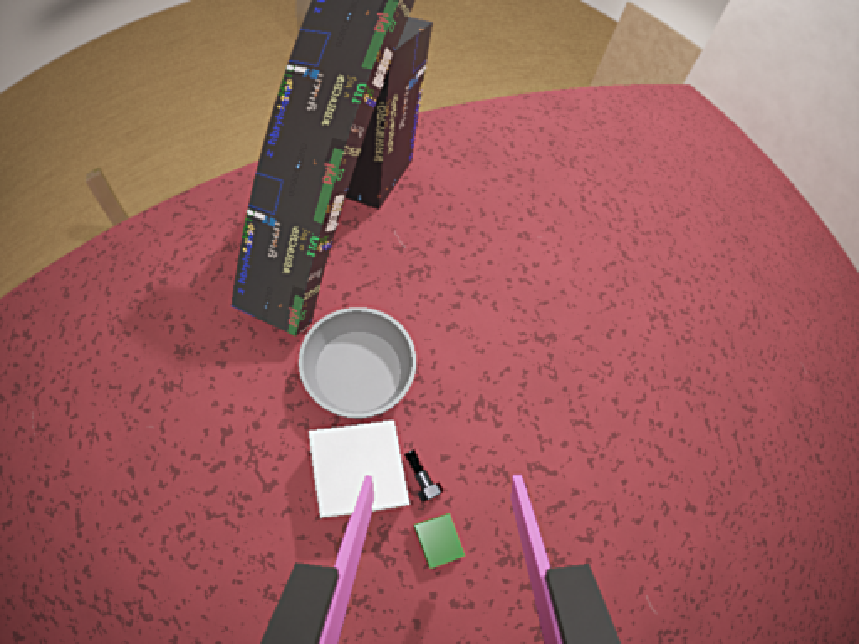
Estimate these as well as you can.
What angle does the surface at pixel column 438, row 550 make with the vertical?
90°.
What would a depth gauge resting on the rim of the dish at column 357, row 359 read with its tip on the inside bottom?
0.018 meters.
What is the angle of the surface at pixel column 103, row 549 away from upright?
90°.
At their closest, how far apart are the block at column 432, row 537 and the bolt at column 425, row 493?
0.010 meters.
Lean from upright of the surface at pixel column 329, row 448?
90°.
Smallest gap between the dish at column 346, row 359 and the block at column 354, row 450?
0.006 meters.
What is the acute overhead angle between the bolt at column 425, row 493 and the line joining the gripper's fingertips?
61°.
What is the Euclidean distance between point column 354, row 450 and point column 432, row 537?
0.064 meters.
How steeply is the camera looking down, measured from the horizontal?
62°.
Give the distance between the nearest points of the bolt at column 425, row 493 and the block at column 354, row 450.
0.004 meters.
